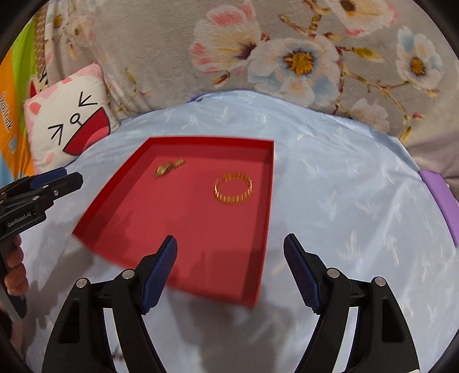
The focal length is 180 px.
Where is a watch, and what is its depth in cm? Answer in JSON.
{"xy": [168, 168], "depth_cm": 31.0}
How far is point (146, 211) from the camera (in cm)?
25.1
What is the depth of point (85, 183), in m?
0.32
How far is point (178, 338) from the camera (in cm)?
13.0
